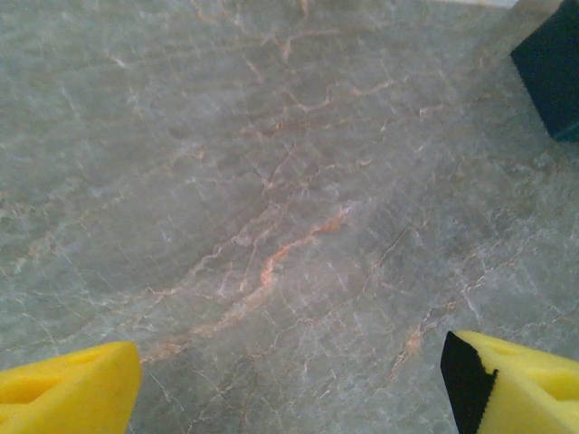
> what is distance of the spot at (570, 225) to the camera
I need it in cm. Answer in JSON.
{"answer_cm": 33.4}
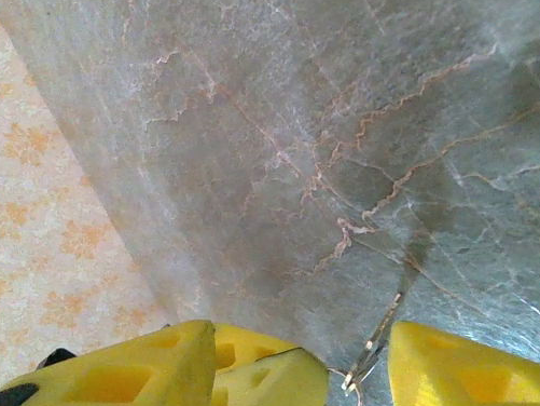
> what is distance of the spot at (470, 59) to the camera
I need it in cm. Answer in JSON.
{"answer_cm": 6.7}
